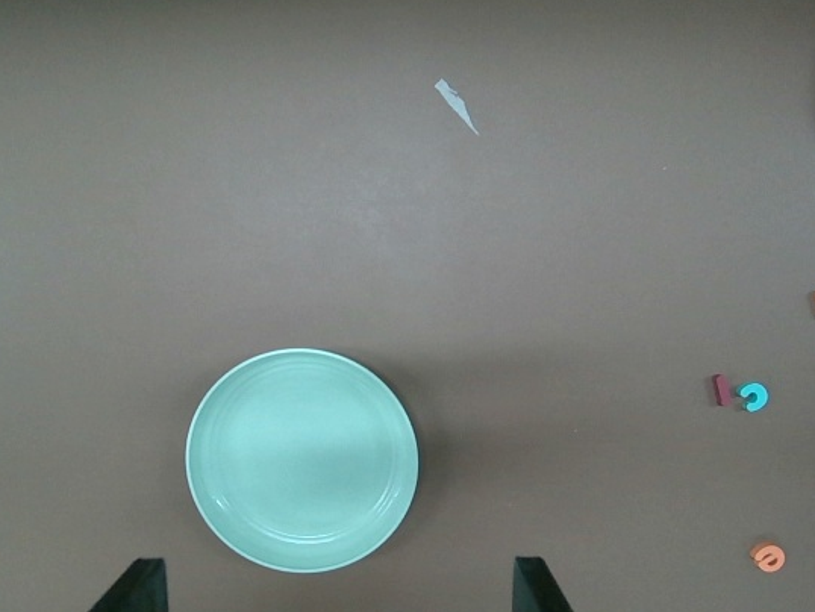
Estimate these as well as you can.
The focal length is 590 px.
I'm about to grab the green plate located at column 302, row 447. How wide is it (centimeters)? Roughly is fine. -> The physical width of the green plate located at column 302, row 447 comes out to 20 cm.
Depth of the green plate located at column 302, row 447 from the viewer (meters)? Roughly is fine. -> The z-distance from the camera to the green plate located at column 302, row 447 is 0.52 m.
